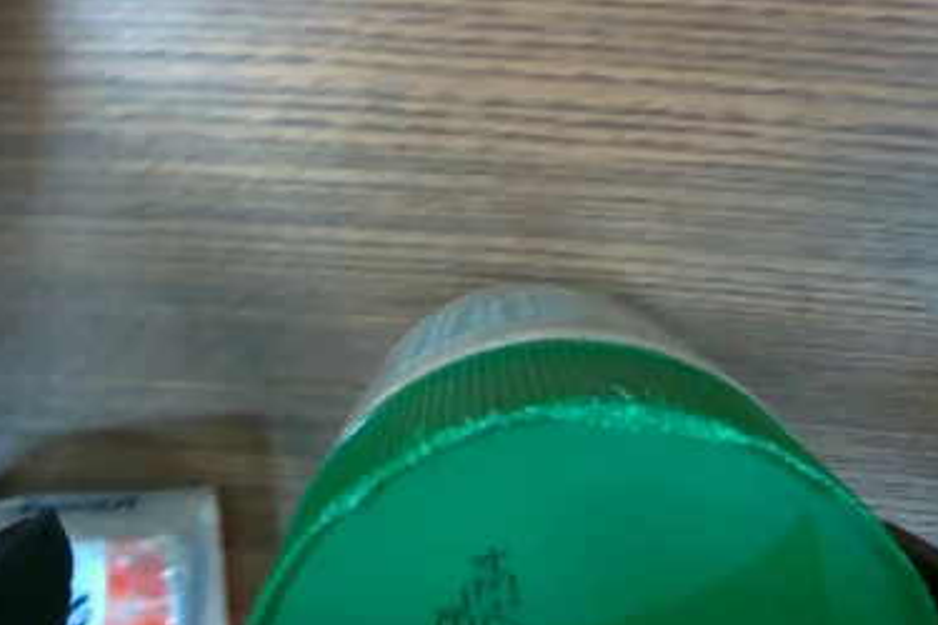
Query: how to center the jaws on the green-lidded jar seen at (x=579, y=548)? left or right, up or down, how much
[A] 0.01 metres right; 0.02 metres down
[B] 0.01 metres right; 0.02 metres up
Result: B
Query: At what distance from the camera does the green-lidded jar seen at (x=579, y=548) appear?
[A] 0.07 metres
[B] 0.10 metres
Result: A
